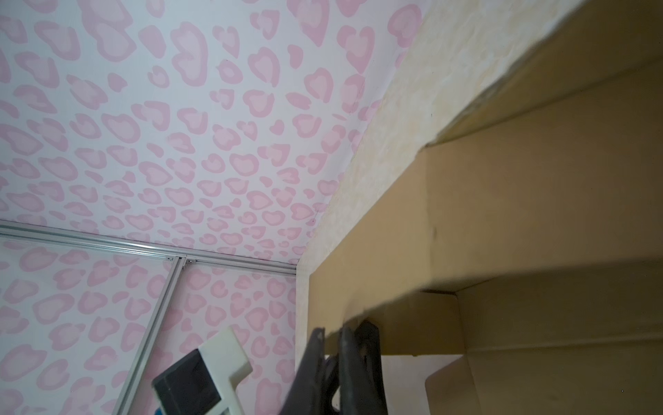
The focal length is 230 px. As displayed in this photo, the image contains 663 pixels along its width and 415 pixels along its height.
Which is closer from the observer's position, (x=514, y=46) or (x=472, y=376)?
(x=472, y=376)

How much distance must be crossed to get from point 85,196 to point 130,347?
398 millimetres

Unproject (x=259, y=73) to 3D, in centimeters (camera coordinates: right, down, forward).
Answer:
(-13.9, -24.9, 45.8)

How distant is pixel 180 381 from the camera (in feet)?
0.406

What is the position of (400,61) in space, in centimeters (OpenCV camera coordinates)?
(13.7, -26.6, 44.7)

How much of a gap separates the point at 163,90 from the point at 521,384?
0.657 meters

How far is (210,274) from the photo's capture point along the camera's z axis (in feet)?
2.634

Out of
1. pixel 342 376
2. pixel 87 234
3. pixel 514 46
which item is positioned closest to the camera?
pixel 342 376

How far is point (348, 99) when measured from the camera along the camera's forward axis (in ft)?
1.643

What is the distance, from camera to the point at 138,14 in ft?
1.277

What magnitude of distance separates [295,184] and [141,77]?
0.381 m

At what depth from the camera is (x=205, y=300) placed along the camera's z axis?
29.49 inches

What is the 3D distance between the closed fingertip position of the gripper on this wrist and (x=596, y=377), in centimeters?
16.1

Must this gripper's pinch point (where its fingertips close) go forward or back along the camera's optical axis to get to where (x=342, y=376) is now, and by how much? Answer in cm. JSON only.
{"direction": "back", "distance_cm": 2.4}

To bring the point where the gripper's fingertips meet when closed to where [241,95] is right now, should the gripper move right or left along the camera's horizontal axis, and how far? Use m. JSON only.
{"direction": "left", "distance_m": 0.183}

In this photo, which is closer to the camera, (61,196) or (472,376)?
(472,376)

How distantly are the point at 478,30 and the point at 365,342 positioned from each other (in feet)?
1.109

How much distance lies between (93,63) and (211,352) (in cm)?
58.2

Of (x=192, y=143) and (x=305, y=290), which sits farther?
(x=305, y=290)

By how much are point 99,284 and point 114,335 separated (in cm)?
15.5

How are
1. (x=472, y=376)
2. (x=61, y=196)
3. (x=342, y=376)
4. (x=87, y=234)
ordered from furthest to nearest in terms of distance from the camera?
(x=87, y=234), (x=61, y=196), (x=472, y=376), (x=342, y=376)

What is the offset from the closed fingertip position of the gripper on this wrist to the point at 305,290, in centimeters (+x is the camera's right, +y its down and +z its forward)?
(-7.2, 18.0, 60.3)

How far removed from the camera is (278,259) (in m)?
0.881

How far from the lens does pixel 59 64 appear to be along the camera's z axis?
1.411 feet

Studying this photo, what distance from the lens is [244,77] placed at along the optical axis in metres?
0.461

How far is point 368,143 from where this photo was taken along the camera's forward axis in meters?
0.486

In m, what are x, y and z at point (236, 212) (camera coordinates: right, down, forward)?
(-0.283, 0.010, 0.706)
